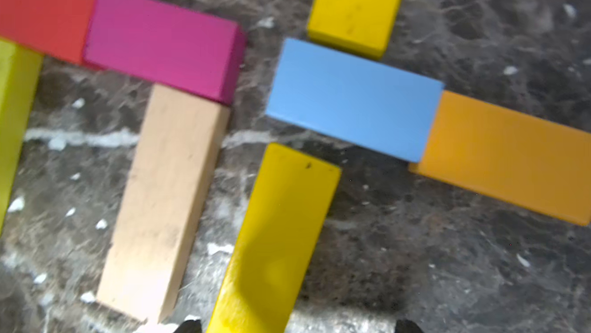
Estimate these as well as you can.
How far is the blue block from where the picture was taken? 11.1 cm
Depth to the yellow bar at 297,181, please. 11.4 cm
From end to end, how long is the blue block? 6.0 cm
